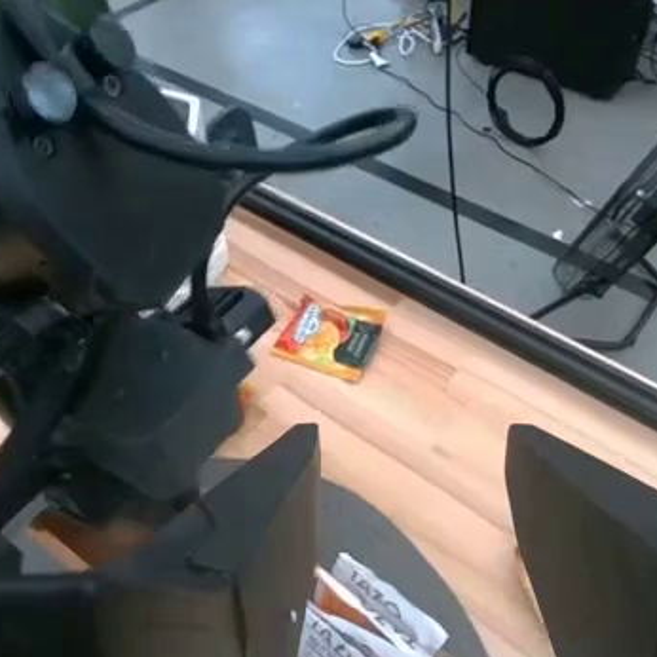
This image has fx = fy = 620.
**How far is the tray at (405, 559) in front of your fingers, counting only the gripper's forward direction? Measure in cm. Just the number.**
21.9

